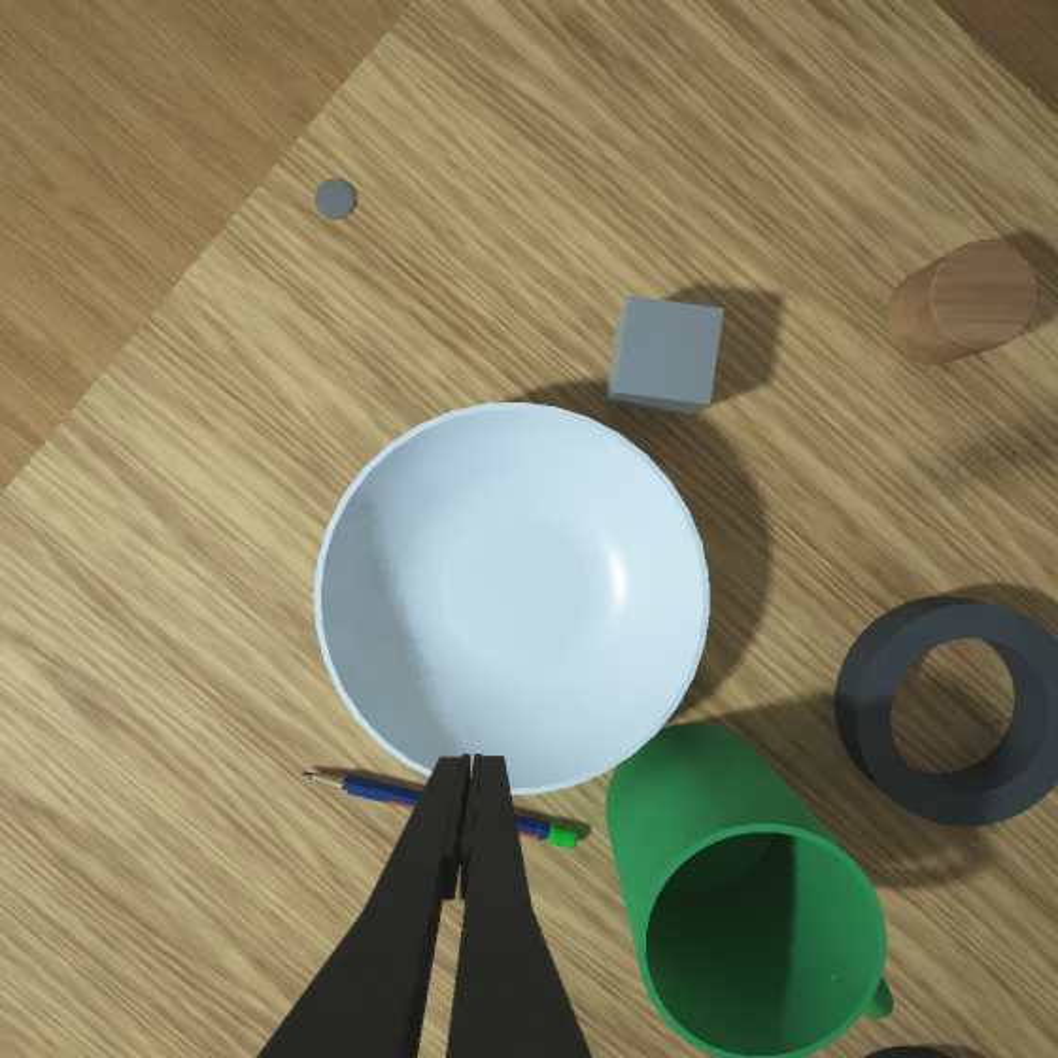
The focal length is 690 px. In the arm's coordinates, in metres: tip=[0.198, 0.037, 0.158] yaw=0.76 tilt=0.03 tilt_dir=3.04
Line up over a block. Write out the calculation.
Block: at (664, 356)
Spot straight below the gripper: (505, 612)
Error right in the picture ≈ 0.072 m
Error up in the picture ≈ 0.121 m
Picture right, in the arm's axes = (cos(yaw), sin(yaw)) = (cos(0.76), sin(0.76)) = (0.725, 0.689)
Picture up, in the arm's axes = (-sin(yaw), cos(yaw)) = (-0.689, 0.725)
Move = error right · picture right + error up · picture up = 0.072 · (0.725, 0.689) + 0.121 · (-0.689, 0.725) = (-0.031, 0.137) m
Target = tip + move = (0.198, 0.037) + (-0.031, 0.137) = (0.167, 0.174) m
Length of the move = √((-0.031)² + 0.137²) = 0.140 m
Lined up already (within 0.02 m)? 0.140 ≥ 0.02, so no
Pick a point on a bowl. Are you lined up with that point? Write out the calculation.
Bowl: at (512, 596)
Spot straight below the gripper: (505, 612)
Error right in the picture ≈ 0.003 m
Error up in the picture ≈ 0.008 m
Picture right, in the arm's axes = (cos(yaw), sin(yaw)) = (cos(0.76), sin(0.76)) = (0.725, 0.689)
Picture up, in the arm's axes = (-sin(yaw), cos(yaw)) = (-0.689, 0.725)
Move = error right · picture right + error up · picture up = 0.003 · (0.725, 0.689) + 0.008 · (-0.689, 0.725) = (-0.003, 0.008) m
Target = tip + move = (0.198, 0.037) + (-0.003, 0.008) = (0.195, 0.045) m
Length of the move = √((-0.003)² + 0.008²) = 0.009 m
Lined up (within 0.02 m)? 0.009 < 0.02, so yes
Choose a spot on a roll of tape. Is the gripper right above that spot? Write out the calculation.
Roll of tape: at (1006, 764)
Spot straight below the gripper: (505, 612)
Error right in the picture ≈ 0.249 m
Error up in the picture ≈ -0.076 m
Picture right, in the arm's axes = (cos(yaw), sin(yaw)) = (cos(0.76), sin(0.76)) = (0.725, 0.689)
Picture up, in the arm's axes = (-sin(yaw), cos(yaw)) = (-0.689, 0.725)
Move = error right · picture right + error up · picture up = 0.249 · (0.725, 0.689) + (-0.076) · (-0.689, 0.725) = (0.233, 0.116) m
Target = tip + move = (0.198, 0.037) + (0.233, 0.116) = (0.431, 0.153) m
Length of the move = √(0.233² + 0.116²) = 0.260 m
Lined up (within 0.02 m)? 0.260 ≥ 0.02, so no
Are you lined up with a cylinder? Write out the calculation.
Cylinder: at (962, 303)
Spot straight below the gripper: (505, 612)
Error right in the picture ≈ 0.204 m
Error up in the picture ≈ 0.142 m
Picture right, in the arm's axes = (cos(yaw), sin(yaw)) = (cos(0.76), sin(0.76)) = (0.725, 0.689)
Picture up, in the arm's axes = (-sin(yaw), cos(yaw)) = (-0.689, 0.725)
Move = error right · picture right + error up · picture up = 0.204 · (0.725, 0.689) + 0.142 · (-0.689, 0.725) = (0.050, 0.244) m
Target = tip + move = (0.198, 0.037) + (0.050, 0.244) = (0.248, 0.281) m
Length of the move = √(0.050² + 0.244²) = 0.249 m
Lined up (within 0.02 m)? 0.249 ≥ 0.02, so no
